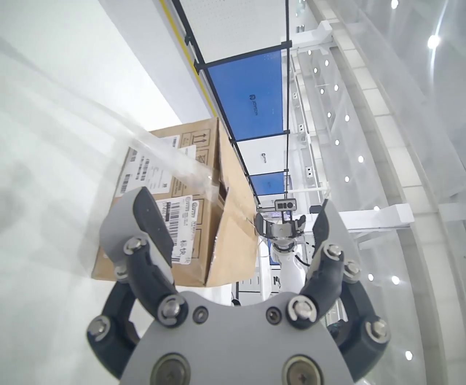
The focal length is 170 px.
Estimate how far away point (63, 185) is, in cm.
20.3
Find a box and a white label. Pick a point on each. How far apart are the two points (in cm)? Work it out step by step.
Box: at (224, 254), depth ≈ 23.2 cm
White label: at (178, 216), depth ≈ 22.0 cm
Offset in the image plane ≈ 7.8 cm
Depth offset = 23.2 - 22.0 = 1.2 cm
Straight-line distance = √(offset in the image plane² + depth offset²) = √(7.8² + 1.2²) = 7.9 cm
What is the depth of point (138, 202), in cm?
9.0
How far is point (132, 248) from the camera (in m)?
0.07
